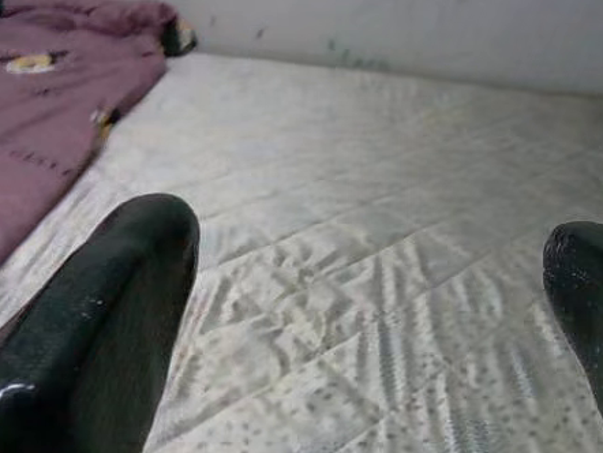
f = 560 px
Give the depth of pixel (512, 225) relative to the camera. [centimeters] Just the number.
81.0
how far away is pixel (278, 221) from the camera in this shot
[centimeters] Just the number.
76.7
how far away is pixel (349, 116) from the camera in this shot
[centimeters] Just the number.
110.0
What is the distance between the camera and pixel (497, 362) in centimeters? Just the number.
58.0
